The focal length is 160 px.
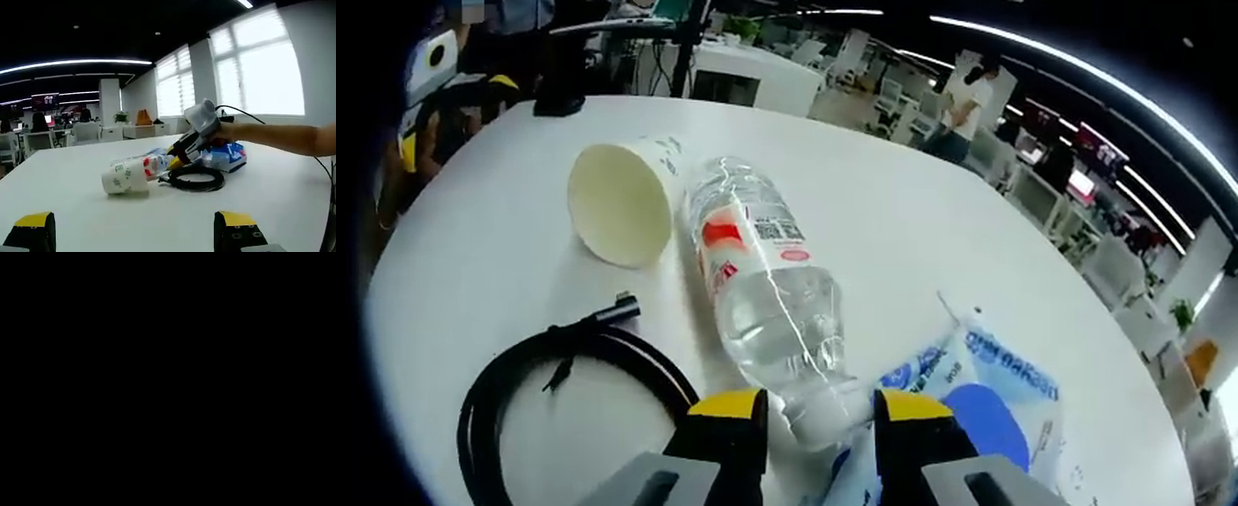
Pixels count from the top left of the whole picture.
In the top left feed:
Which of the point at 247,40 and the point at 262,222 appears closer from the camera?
the point at 262,222

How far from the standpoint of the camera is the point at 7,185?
24.6 cm

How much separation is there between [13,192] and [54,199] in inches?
5.26

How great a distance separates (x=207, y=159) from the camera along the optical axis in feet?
1.502

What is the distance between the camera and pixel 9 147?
1.970 metres

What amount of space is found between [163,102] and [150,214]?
4.888m

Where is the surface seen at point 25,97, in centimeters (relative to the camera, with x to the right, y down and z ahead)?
(-473.8, -110.2, 382.7)

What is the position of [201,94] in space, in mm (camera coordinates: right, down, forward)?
(789, -738, 3687)

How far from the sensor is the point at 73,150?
78.9cm

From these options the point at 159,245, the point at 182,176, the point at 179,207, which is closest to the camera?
the point at 159,245

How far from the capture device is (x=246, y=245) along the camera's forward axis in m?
0.052

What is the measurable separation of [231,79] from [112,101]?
4265 millimetres

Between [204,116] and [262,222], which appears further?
[204,116]

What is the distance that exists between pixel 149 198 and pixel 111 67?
18.291 feet

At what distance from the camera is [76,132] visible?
9.182 ft

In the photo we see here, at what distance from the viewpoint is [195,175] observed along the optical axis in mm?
400

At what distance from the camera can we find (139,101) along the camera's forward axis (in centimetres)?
599.2

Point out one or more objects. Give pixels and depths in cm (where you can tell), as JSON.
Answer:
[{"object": "white table", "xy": [150, 250], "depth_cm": 14.8}, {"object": "paper cup", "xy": [124, 177], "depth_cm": 29.1}, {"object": "clear plastic bottle", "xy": [153, 165]}, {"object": "coiled black cable", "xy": [196, 178]}]
